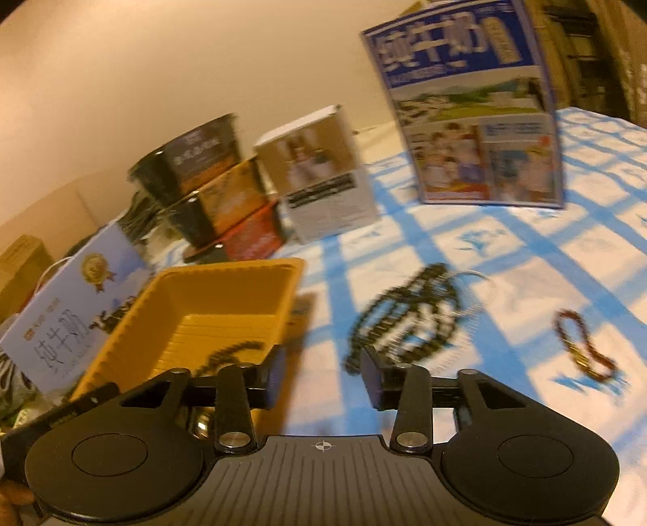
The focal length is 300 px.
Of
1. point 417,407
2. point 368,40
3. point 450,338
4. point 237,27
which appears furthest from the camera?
point 237,27

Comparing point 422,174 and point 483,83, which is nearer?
point 483,83

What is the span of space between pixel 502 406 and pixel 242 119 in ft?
4.231

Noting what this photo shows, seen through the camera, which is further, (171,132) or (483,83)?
(171,132)

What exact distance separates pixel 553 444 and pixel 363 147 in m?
0.988

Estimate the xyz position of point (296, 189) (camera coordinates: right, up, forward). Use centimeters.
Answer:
(-4.0, 13.6, 44.4)

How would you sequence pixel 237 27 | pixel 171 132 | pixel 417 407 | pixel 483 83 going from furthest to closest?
pixel 171 132
pixel 237 27
pixel 483 83
pixel 417 407

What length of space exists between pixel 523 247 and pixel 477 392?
0.914ft

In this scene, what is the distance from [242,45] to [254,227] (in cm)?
96.7

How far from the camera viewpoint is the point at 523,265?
0.258 metres

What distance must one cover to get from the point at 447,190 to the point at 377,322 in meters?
0.241

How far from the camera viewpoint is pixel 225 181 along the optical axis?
0.433 meters

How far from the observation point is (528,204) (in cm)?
32.4

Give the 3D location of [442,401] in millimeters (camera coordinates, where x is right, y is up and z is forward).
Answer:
(37, -38, 83)

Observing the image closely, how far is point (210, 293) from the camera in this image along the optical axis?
37.4 cm

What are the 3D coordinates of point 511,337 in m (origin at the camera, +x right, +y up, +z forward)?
(0.152, -0.047, 0.206)

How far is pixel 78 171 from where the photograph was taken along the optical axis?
1081mm

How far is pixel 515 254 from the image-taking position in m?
0.276

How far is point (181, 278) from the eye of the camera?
372mm

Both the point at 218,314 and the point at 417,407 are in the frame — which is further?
the point at 218,314

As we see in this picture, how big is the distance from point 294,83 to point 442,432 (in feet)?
4.068

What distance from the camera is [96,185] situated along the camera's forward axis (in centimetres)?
114.1

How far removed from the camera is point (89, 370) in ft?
0.795
